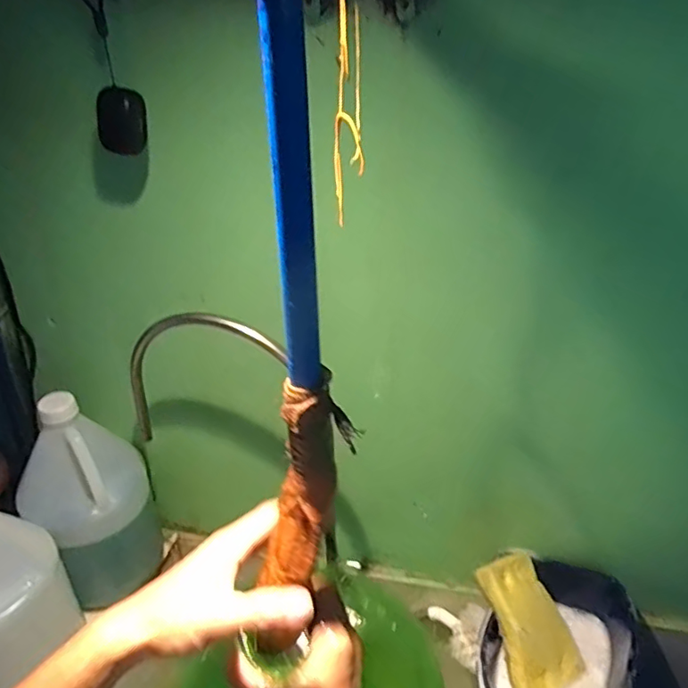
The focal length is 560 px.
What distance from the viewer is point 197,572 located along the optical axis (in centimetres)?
38.8

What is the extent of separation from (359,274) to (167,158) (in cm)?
24.0

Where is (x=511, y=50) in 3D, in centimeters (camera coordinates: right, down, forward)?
(14.0, -24.6, 46.8)

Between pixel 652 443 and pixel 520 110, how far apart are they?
39.3 cm

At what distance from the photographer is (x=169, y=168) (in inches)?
24.12

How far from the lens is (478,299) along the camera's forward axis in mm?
594

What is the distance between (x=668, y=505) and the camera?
0.669 m

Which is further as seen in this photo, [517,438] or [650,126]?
[517,438]

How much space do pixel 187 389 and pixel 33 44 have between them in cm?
49.9

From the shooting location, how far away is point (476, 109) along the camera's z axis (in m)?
0.490

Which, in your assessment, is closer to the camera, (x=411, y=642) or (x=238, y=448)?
(x=411, y=642)

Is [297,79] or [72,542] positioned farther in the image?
[72,542]

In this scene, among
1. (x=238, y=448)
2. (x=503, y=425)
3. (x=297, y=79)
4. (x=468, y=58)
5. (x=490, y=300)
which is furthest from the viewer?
(x=238, y=448)

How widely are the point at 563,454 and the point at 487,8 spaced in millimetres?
473

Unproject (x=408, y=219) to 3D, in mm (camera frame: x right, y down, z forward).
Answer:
(63, -121, 543)

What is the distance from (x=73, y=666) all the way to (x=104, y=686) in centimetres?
2.4

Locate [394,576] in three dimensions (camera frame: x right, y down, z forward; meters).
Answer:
(0.072, 0.330, 0.795)

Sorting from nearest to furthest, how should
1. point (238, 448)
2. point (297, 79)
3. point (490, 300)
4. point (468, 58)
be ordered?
point (297, 79) → point (468, 58) → point (490, 300) → point (238, 448)

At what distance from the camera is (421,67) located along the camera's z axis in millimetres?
466

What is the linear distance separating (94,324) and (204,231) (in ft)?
0.713

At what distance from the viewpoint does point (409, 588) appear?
2.590 feet

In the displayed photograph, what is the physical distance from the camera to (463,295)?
59.4 cm

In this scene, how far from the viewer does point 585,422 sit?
63.1 centimetres
